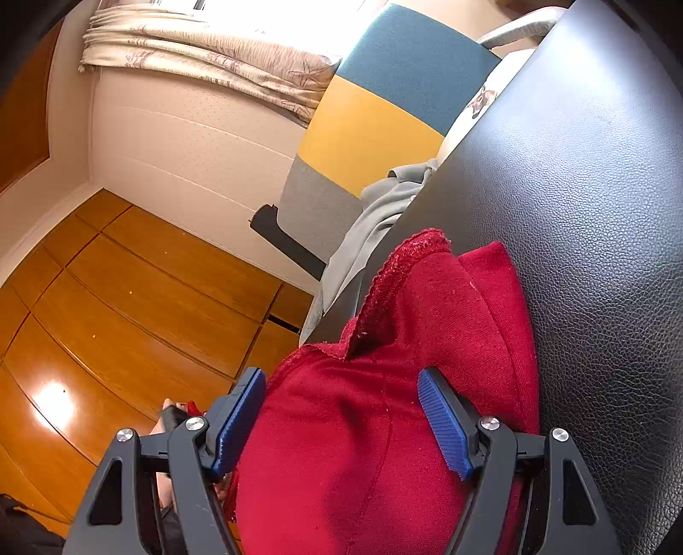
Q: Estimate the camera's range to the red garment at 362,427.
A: Around 13.6 cm
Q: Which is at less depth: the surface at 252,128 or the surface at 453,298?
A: The surface at 453,298
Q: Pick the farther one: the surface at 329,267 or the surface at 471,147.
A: The surface at 329,267
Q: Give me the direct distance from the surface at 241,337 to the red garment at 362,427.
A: Around 137.1 cm
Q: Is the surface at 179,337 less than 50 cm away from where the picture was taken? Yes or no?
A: No
